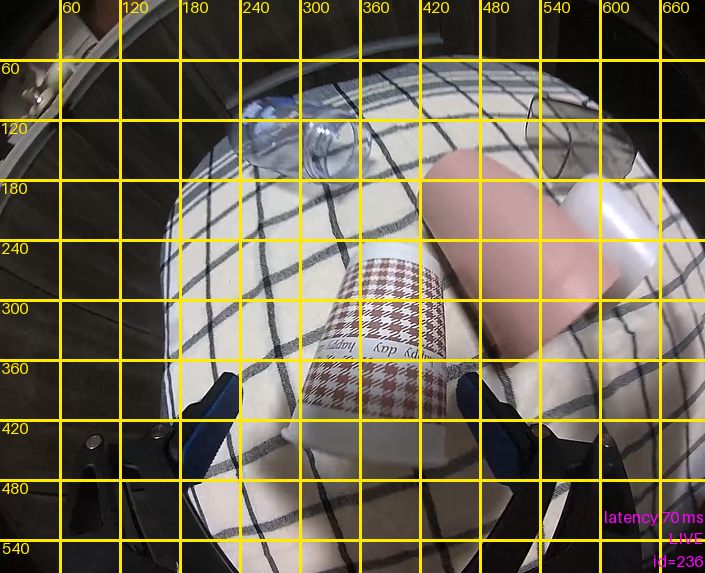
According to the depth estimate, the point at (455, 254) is 12.4 cm from the camera.
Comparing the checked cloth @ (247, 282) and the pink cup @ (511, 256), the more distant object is the checked cloth.
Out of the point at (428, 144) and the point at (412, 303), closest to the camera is the point at (412, 303).
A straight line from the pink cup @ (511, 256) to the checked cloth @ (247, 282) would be 17.3 cm long.
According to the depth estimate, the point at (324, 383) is 9.3 cm from the camera.
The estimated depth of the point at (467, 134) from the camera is 19.3 cm.
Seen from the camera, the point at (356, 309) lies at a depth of 10.7 cm.
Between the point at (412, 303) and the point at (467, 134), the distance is 19.1 cm.
